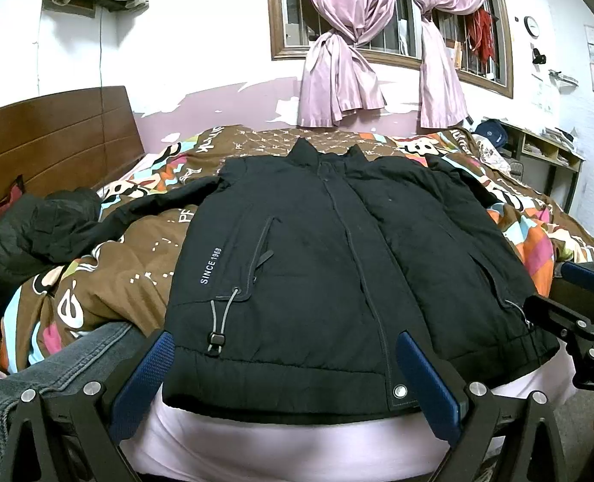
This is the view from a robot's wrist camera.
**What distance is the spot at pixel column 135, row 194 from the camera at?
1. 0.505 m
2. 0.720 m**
2. 0.720 m

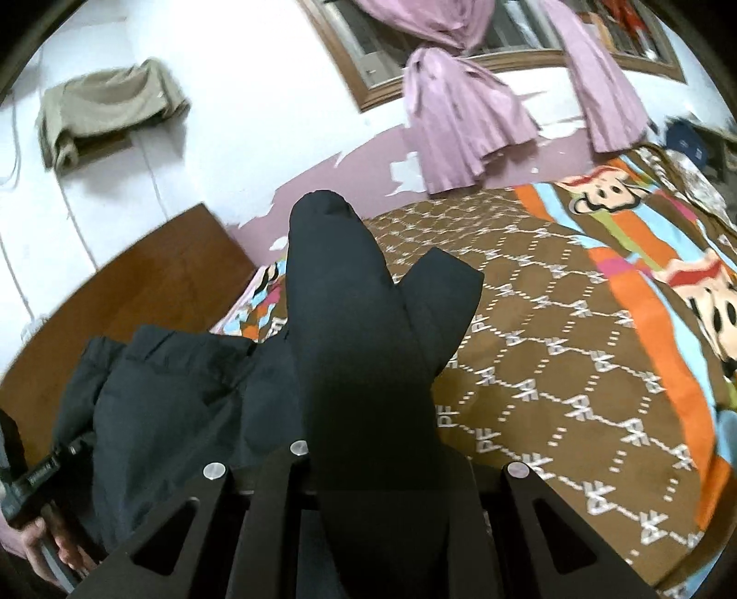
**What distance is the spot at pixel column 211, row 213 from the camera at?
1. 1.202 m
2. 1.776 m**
1. 1.202 m

